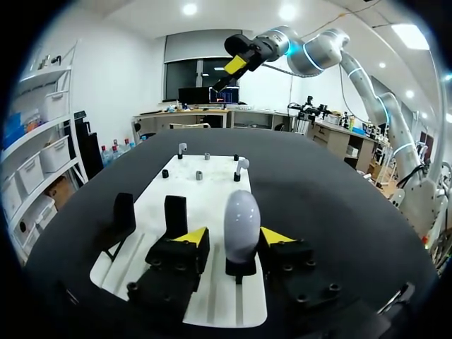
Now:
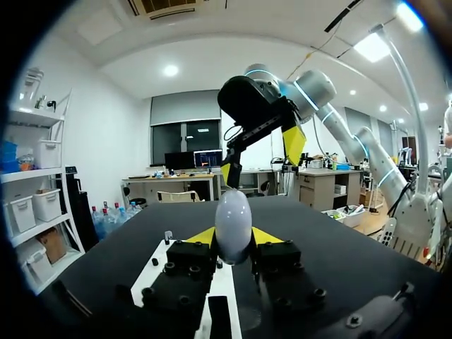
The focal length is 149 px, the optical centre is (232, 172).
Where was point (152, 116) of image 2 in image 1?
[167, 54]
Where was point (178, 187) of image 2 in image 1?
[190, 120]
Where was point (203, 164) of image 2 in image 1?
[217, 99]
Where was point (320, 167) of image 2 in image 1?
[336, 123]
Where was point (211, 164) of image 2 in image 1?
[226, 101]
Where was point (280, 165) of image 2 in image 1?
[297, 111]
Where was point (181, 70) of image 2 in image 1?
[199, 9]
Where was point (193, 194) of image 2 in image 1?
[205, 126]
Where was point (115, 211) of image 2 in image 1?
[125, 147]
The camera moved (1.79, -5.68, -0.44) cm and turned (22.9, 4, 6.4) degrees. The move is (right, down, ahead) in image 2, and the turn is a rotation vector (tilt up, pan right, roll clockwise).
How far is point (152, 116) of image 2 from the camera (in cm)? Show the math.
Same point in image 1: (167, 54)
Lens distortion: too large to triangulate
Depth ≈ 288.3 cm
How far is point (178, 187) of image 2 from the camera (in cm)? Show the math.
Same point in image 1: (190, 120)
Lens distortion: small
With the camera's turn undone = (190, 120) rotated by (-22.9, -4, -6.4) degrees = (179, 186)
Shift in x = 179 − 178 = 1 px, too small to triangulate
Depth ≈ 272.1 cm
